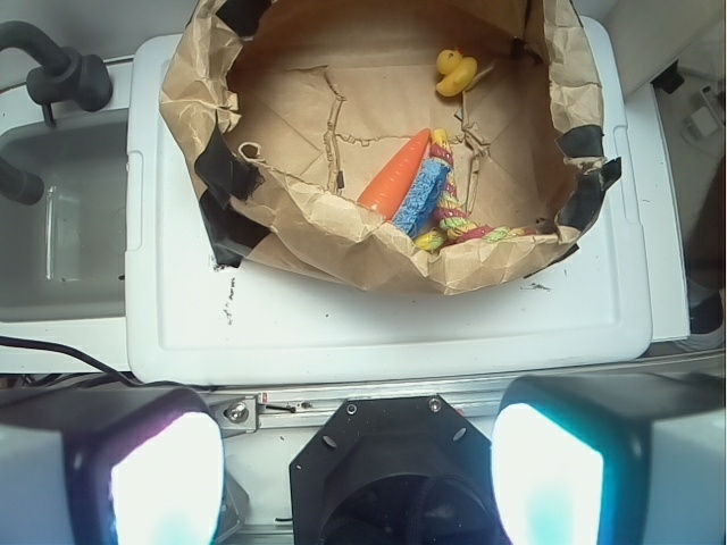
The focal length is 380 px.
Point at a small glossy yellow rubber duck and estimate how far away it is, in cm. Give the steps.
Pixel: (458, 68)
Opposite edges: (456, 51), (456, 93)
Apparent size = 93 - 51 = 42 px
Physical size ≈ 3.1 cm
Distance from the camera = focal length · physical size / apparent size = 380 · 3.1 / 42 = 28.0 cm
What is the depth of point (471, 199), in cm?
29.2
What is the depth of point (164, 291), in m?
0.30
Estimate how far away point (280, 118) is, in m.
0.31
